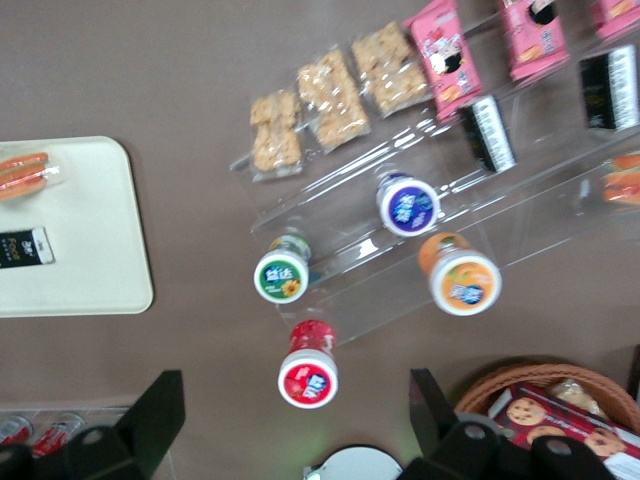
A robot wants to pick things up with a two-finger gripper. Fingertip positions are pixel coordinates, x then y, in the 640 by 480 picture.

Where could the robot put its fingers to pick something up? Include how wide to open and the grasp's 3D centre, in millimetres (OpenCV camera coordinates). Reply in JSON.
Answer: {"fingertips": [[472, 92], [491, 176]], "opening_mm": 89, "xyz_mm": [166, -110, 403]}

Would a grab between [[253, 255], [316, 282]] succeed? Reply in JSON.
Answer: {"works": true}

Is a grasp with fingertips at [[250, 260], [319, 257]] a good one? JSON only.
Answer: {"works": true}

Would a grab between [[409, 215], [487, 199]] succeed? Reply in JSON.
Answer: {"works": false, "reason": "finger_hits_object"}

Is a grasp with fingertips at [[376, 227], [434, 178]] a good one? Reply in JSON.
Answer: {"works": true}

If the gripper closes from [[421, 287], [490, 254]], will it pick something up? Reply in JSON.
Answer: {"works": true}

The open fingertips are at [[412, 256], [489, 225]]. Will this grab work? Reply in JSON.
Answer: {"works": false, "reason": "slips"}

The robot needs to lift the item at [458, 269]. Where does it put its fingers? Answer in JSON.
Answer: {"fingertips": [[421, 298], [493, 248]]}

